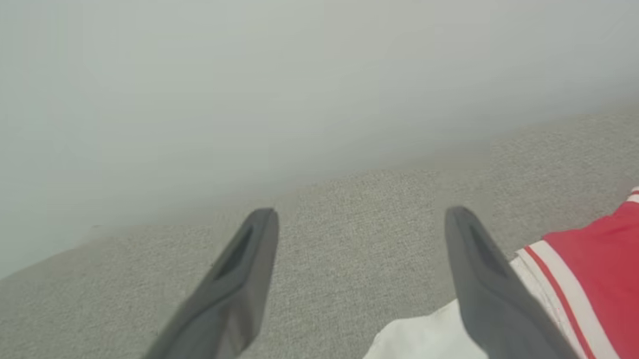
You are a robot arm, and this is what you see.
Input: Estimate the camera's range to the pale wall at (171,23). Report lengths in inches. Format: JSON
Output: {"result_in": 16.8}
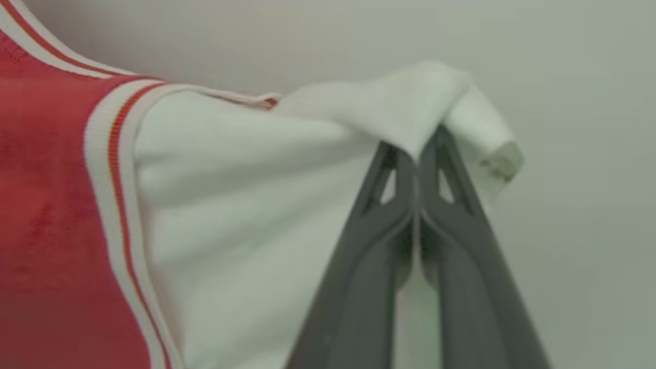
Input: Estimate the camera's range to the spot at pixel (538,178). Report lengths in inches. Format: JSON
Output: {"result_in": 10.5}
